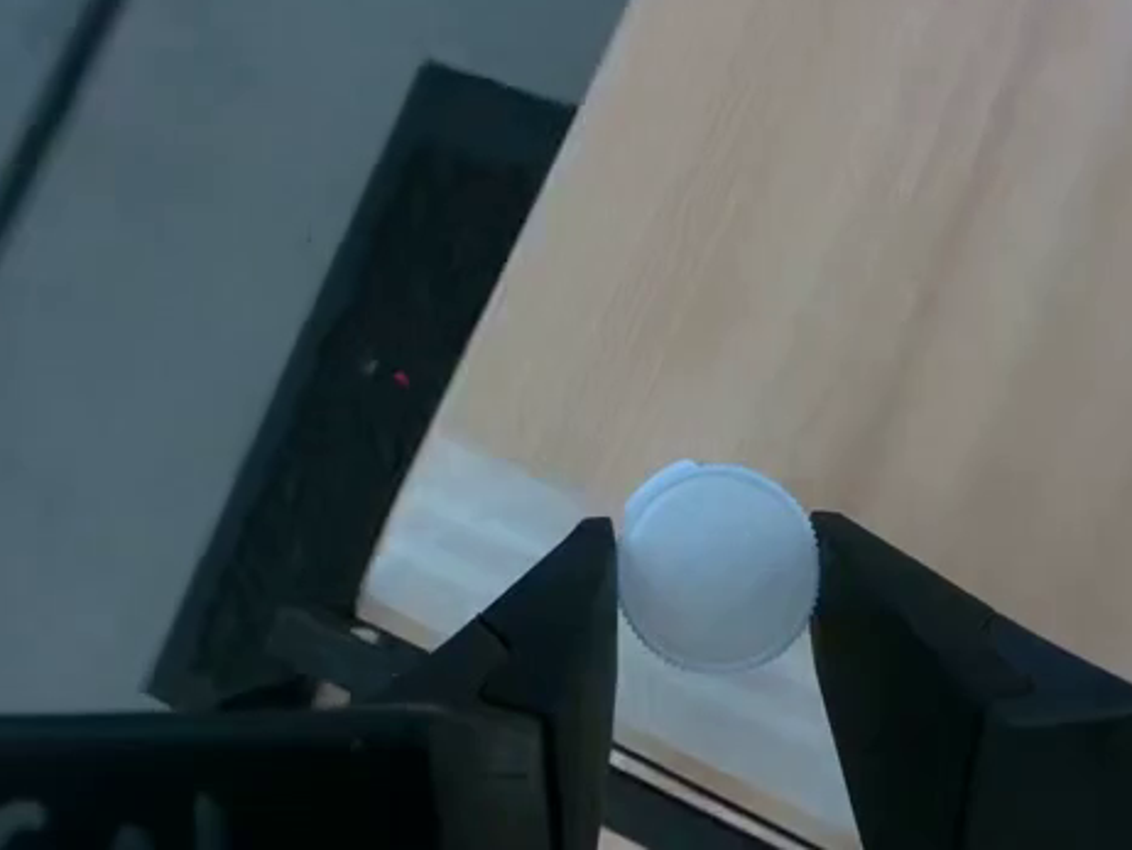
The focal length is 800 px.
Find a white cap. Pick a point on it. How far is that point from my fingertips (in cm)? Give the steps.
Where the fingertips would meet: pixel (706, 555), depth ≈ 11.0 cm
White cap: pixel (719, 559), depth ≈ 10.7 cm
Ahead = object depth - fingertip depth = 10.7 - 11.0 = -0.3 cm
Right of the fingertips ≈ 0.1 cm
Down from the fingertips ≈ 0.0 cm
Straight-line distance = √(ahead² + right² + down²) = √((-0.3)² + 0.1² + 0.0²) = 0.3 cm
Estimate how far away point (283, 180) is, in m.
1.330
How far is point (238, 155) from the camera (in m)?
1.352
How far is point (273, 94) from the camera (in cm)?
135.7
